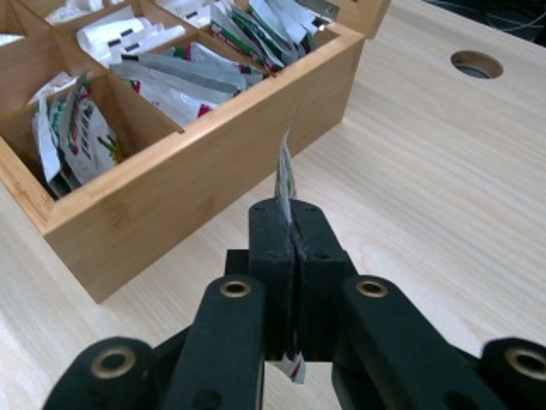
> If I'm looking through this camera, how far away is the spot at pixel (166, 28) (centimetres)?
26.5 cm.
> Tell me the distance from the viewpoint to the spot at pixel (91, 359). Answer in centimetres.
5.5 cm from the camera.
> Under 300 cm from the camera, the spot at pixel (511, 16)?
Yes
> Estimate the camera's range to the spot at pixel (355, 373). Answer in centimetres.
Roughly 7.2 cm.
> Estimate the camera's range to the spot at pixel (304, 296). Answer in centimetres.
I'd say 7.9 cm.
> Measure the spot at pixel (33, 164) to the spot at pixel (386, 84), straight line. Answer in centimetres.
Roughly 29.6 cm in a straight line.
